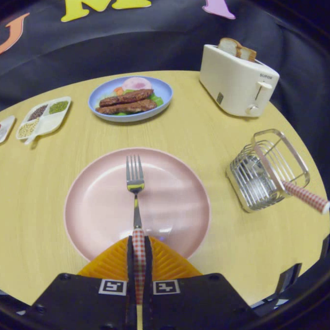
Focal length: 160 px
### Tell me the distance from the viewpoint to the pink plate at pixel column 98, row 206. Measure in metres.
It's about 0.203 m away.

### in the picture how much farther away the point at column 215, row 230 is than the point at column 273, row 200
Measure in metres.
0.028 m behind.

### Could you estimate how far the point at column 251, row 237 is from the camera, in metres?
Estimated at 0.192 m.

### Check the photo: how much farther is the point at column 180, row 189 than the point at column 184, row 243, in metres?
The point at column 180, row 189 sits 0.046 m further back.

### What's the distance to the point at column 203, row 100 from the camera position, in metres?
It's roughly 0.384 m from the lens.

### How far does the camera sit from the point at column 58, row 168, in metres?
The depth is 0.240 m.

### Could you work out the distance between the pink plate at pixel column 98, row 206 and the point at column 215, row 230, in metres?
The distance is about 0.173 m.

